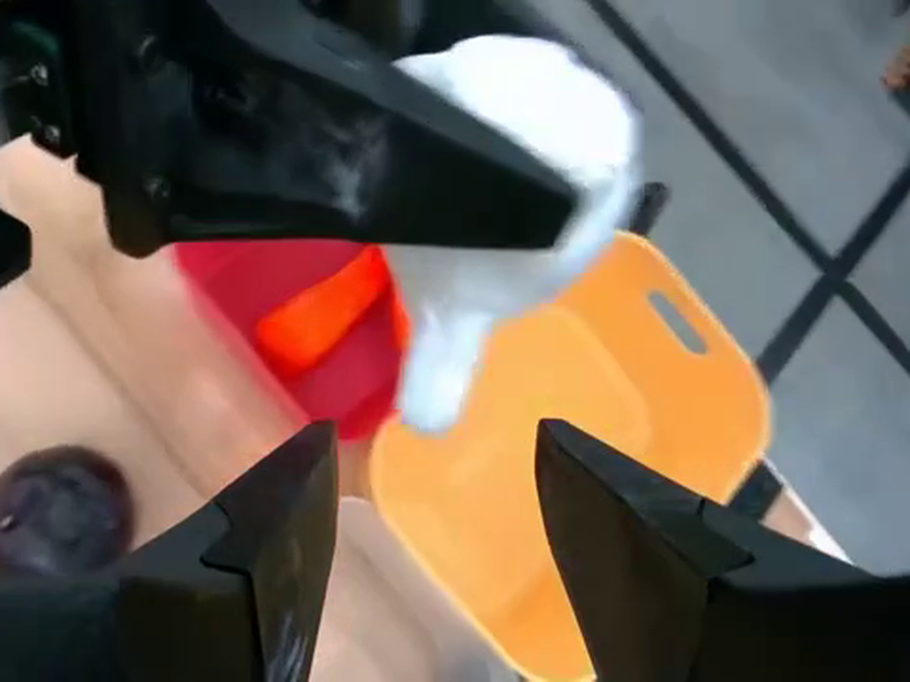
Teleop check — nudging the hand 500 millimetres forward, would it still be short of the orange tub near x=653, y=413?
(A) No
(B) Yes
A
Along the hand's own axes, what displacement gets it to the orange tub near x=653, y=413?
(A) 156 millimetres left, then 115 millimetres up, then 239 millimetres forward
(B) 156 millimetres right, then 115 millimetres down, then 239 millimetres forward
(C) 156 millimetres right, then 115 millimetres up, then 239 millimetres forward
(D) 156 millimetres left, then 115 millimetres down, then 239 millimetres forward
B
